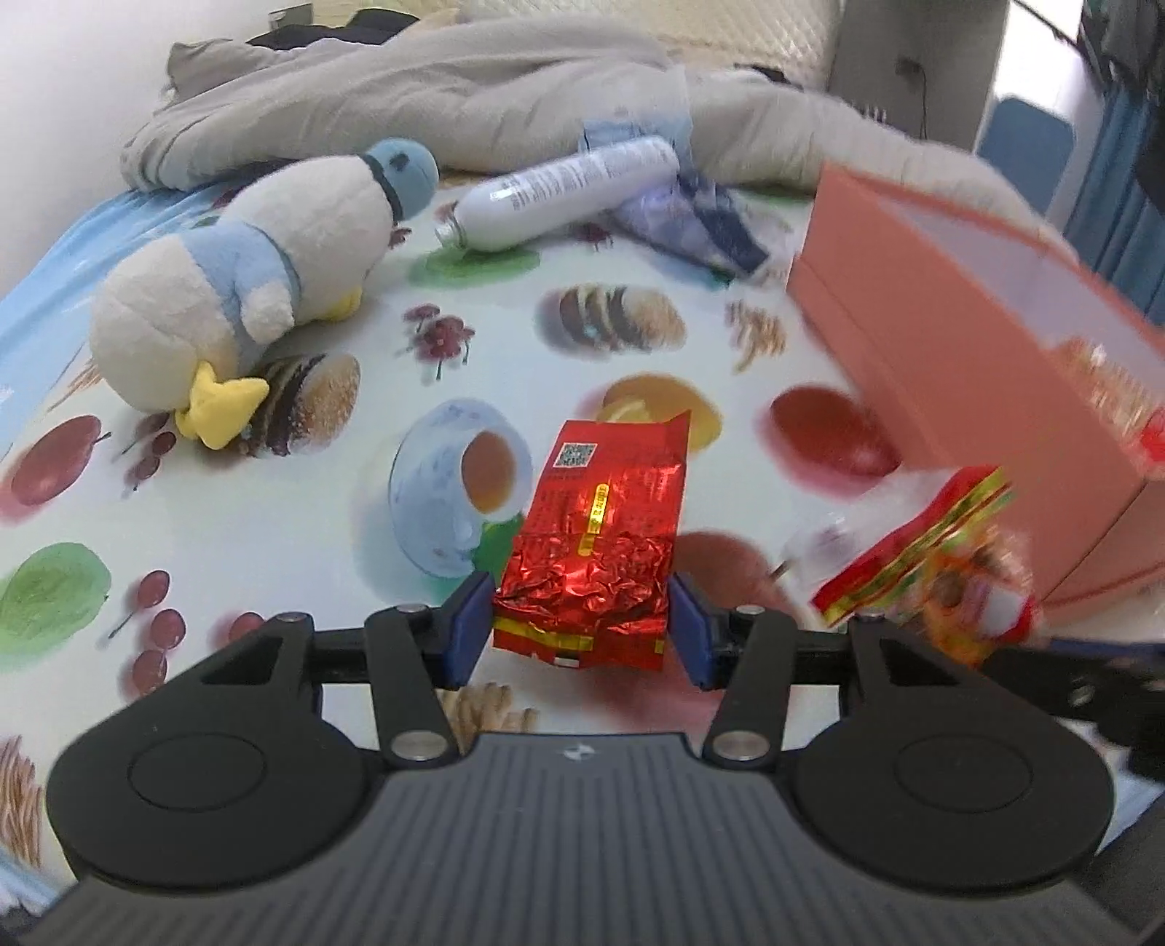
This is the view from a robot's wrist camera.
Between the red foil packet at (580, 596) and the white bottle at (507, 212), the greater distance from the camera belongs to the white bottle.
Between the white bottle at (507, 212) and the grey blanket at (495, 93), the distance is 293 mm.
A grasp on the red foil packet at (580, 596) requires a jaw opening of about 48 mm.
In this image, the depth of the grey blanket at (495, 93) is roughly 546 mm.
